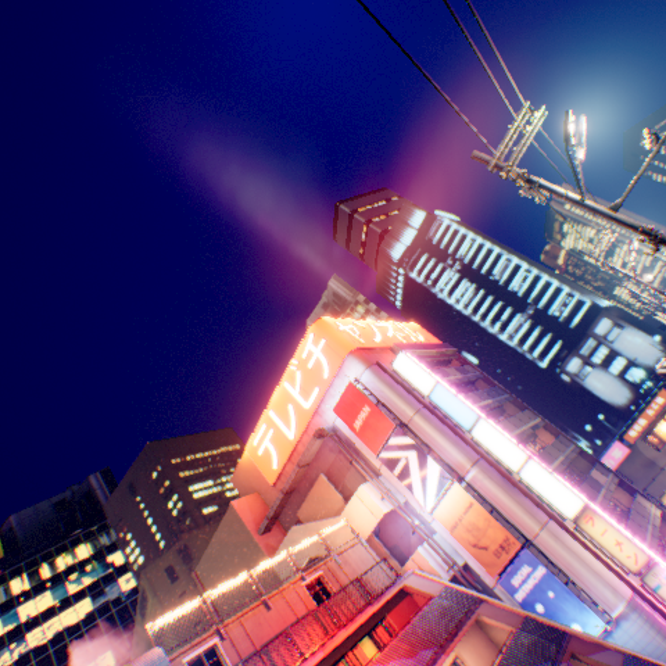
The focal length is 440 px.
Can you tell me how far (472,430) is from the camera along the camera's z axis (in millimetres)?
27304

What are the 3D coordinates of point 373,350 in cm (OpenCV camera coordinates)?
(315, 132, 3310)

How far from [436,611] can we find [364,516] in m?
7.20

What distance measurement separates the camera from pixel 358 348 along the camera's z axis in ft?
104

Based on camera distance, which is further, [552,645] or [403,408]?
[403,408]

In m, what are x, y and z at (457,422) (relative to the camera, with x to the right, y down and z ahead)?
(7.89, 5.64, 27.92)

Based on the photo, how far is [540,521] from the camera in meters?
23.5

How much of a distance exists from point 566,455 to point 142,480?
181 feet

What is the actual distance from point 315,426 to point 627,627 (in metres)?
20.4

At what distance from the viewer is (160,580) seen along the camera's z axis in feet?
187

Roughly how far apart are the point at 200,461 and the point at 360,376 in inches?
1656

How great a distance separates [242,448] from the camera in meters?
64.1

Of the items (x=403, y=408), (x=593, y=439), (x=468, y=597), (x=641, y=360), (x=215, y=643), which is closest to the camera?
(x=215, y=643)

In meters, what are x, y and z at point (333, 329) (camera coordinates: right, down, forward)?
(0.16, -0.23, 32.73)

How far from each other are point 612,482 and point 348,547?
69.5 feet

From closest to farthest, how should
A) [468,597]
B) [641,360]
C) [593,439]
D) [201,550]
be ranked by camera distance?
[468,597] → [201,550] → [641,360] → [593,439]

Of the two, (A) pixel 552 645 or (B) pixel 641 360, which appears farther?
(B) pixel 641 360

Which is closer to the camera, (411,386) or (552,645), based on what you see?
(552,645)

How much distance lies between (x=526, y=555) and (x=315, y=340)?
1848 cm

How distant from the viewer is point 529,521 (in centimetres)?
2364

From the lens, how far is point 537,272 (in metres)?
72.8

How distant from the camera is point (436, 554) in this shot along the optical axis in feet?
82.4

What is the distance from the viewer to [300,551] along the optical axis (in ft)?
98.3
